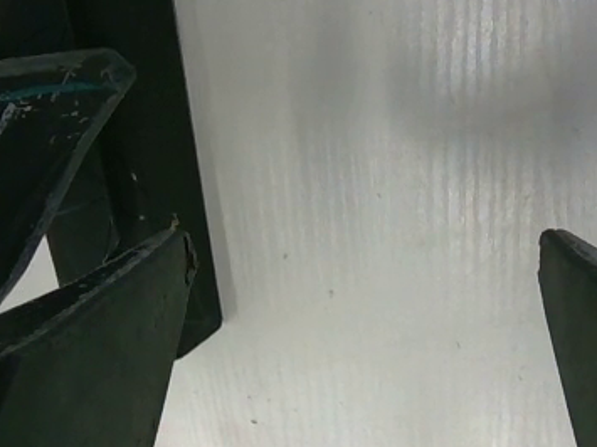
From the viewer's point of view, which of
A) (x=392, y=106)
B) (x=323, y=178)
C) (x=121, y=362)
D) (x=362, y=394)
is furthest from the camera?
(x=362, y=394)

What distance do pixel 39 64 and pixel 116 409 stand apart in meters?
0.106

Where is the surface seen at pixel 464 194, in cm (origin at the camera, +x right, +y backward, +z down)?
(4.6, -17.9, -0.8)

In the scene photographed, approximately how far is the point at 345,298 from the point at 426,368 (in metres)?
0.034

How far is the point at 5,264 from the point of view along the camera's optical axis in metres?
0.179

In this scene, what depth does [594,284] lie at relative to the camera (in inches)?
4.33

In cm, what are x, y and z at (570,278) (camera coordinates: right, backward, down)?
(5.3, -12.4, 1.1)

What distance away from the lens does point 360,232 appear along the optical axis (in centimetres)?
20.5

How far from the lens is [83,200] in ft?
0.729

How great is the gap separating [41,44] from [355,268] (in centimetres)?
11.9

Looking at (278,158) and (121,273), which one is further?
(278,158)

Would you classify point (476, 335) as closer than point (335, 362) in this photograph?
Yes

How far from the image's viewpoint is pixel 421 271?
19.7 centimetres

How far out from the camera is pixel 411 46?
17.2 centimetres

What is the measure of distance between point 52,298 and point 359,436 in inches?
6.24

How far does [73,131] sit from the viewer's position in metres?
0.187

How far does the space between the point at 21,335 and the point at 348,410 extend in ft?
0.537

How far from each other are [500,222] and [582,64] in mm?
49

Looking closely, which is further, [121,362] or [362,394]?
[362,394]

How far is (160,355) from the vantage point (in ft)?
0.439

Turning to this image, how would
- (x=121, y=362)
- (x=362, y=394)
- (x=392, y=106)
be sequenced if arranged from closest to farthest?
1. (x=121, y=362)
2. (x=392, y=106)
3. (x=362, y=394)

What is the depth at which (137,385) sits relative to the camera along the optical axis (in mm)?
122

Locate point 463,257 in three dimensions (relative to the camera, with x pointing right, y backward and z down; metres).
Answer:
(0.048, -0.187, 0.010)
